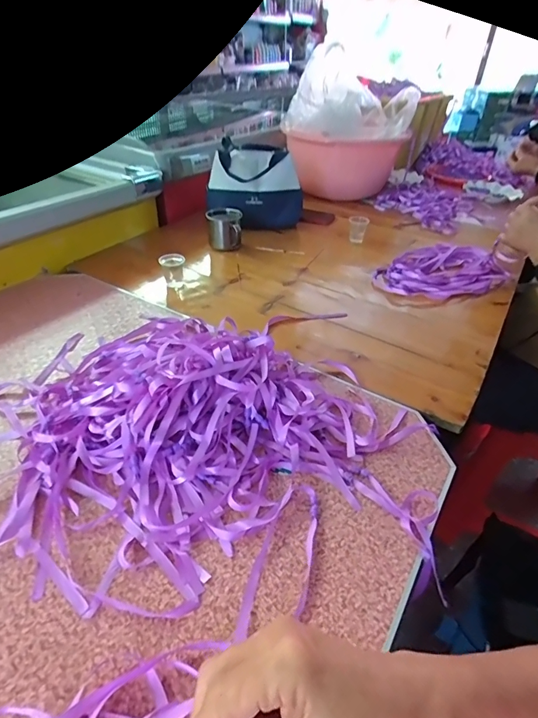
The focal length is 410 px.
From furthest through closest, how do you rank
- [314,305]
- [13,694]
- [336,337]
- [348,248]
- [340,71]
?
[340,71] → [348,248] → [314,305] → [336,337] → [13,694]

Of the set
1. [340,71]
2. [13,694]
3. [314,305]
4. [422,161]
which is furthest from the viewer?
[422,161]

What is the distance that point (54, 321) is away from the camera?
2.373 ft

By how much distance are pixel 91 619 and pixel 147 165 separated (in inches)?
39.69

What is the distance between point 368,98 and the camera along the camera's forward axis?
1.41m

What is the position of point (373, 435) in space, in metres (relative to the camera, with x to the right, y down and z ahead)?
(0.134, 0.097, 0.529)

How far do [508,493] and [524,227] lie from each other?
84.7 cm

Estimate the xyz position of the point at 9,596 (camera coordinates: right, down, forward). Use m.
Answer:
(-0.236, 0.216, 0.376)

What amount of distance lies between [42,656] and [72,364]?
39.4cm

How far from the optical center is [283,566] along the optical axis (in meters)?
0.41

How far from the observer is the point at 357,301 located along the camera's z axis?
0.83m

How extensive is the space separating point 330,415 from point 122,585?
11.86 inches

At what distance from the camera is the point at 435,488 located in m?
0.48

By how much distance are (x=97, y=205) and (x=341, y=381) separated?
0.68 meters

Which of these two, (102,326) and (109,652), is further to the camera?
(102,326)

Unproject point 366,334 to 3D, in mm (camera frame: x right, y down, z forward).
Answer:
(170, -43, 725)

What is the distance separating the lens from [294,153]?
4.356 feet

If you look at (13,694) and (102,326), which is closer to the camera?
(13,694)

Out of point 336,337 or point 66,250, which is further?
point 66,250

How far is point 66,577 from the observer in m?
0.39

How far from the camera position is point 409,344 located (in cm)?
70.2

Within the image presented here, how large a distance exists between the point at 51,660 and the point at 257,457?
263mm

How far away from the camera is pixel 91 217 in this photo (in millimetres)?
915
